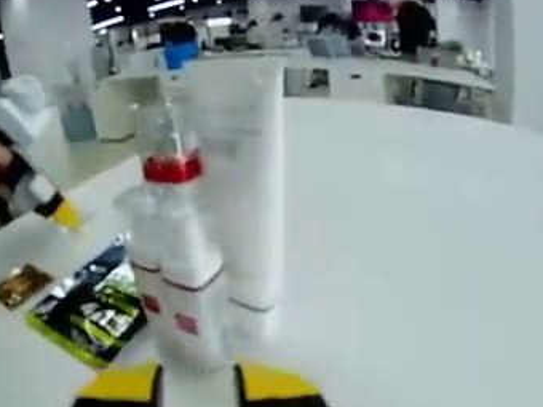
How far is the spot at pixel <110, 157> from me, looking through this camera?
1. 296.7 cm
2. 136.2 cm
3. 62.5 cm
1
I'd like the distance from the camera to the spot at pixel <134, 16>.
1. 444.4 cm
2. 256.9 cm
1
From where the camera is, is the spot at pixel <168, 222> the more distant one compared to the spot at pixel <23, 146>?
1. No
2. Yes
1
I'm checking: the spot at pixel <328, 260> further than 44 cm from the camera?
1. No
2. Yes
1
